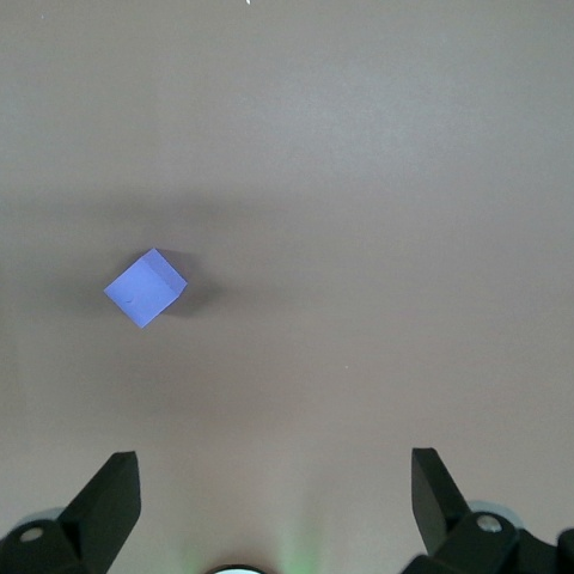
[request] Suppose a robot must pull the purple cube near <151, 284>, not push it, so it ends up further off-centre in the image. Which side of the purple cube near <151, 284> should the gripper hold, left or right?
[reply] left
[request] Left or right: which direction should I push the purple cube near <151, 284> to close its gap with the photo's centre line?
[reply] right
